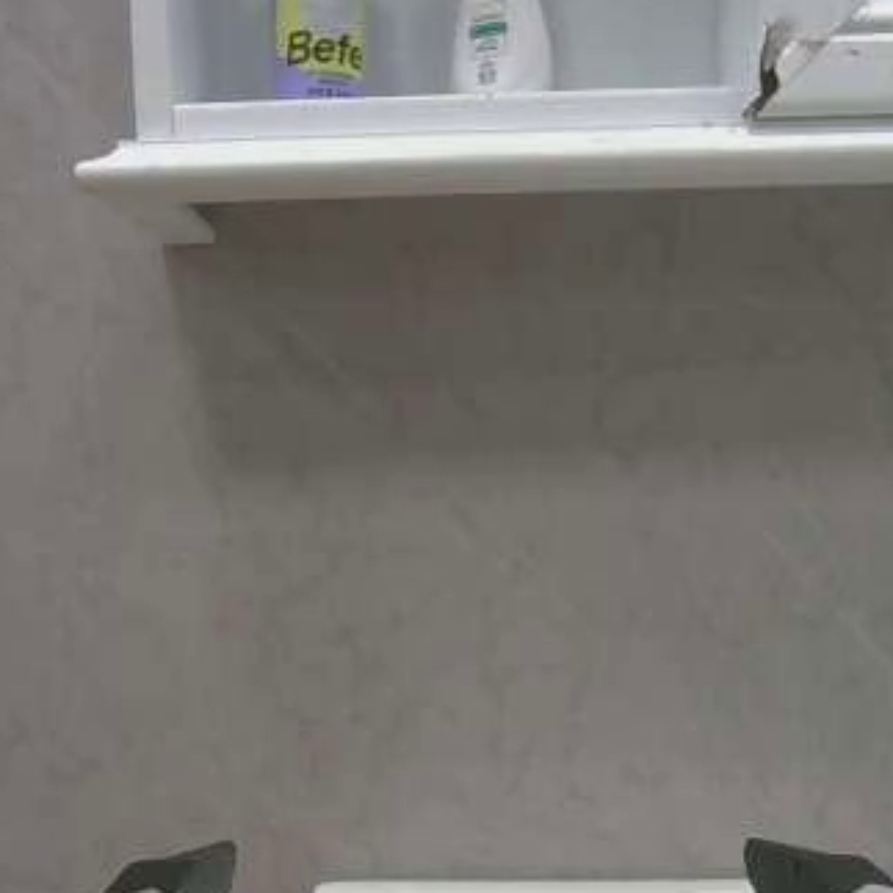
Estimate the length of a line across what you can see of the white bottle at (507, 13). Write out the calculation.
Real span ≈ 3.7 cm
Edges: (463, 13), (543, 13)
Apparent span = 543 - 463 = 80 px
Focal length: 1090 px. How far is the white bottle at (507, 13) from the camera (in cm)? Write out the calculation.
Distance = focal length · real span / apparent span = 1090 · 3.7 / 80 = 50.4 cm
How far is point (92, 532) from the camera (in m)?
0.612
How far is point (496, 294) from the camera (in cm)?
58.3
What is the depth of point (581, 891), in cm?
61.5
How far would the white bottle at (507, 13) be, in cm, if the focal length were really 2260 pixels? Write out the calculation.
Distance = focal length · real span / apparent span = 2260 · 3.7 / 80 = 104.5 cm
